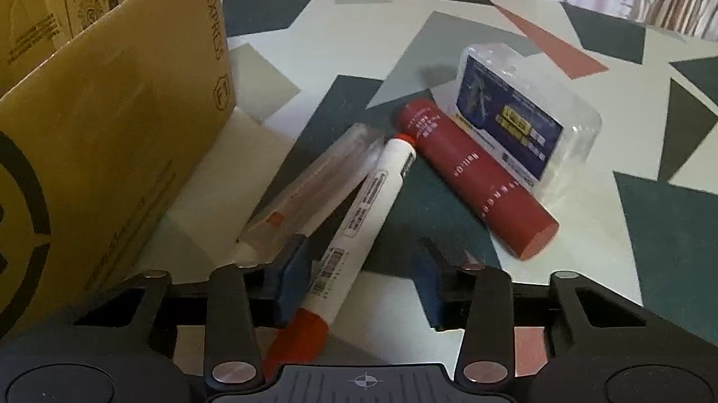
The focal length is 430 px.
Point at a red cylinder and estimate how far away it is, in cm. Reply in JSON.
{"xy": [522, 223], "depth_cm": 17.4}
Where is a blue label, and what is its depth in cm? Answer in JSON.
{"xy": [490, 102], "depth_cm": 20.7}
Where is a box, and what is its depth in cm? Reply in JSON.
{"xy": [115, 92], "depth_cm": 14.4}
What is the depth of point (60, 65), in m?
0.112
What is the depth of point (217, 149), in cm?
23.2
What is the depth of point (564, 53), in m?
0.329
